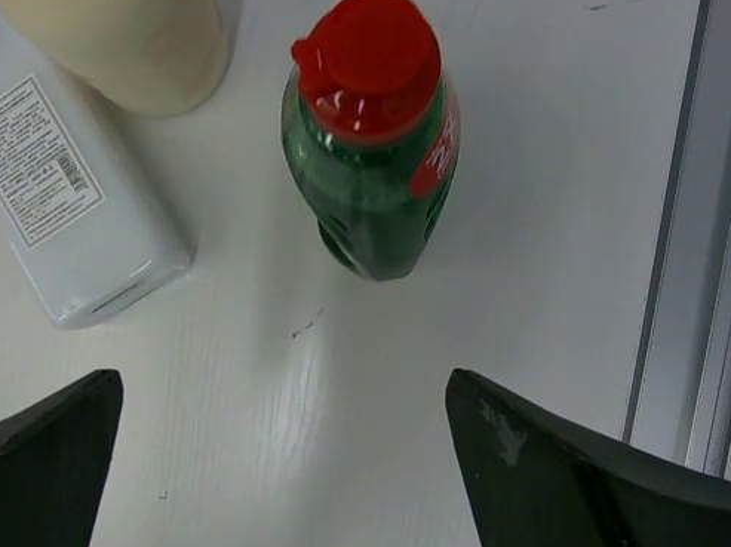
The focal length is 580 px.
1. Give the straight-line distance between the beige bottle located at (125,15) and the tool tip. In centimetres, please. Digits only.
16
2. how far ahead of the gripper tips is the red cap along its axis
In centimetres, please. Digits only.
3
3. Give the lateral move that would center the gripper on the white bottle located at (65,193). In centimetres, please. Digits only. Use signs: + is left.
11
4. Is the fingertip distance to the green bottle located at (368,107) shorter than 3 cm?
No
5. So is the red cap left of the fingers, or right of them?
right
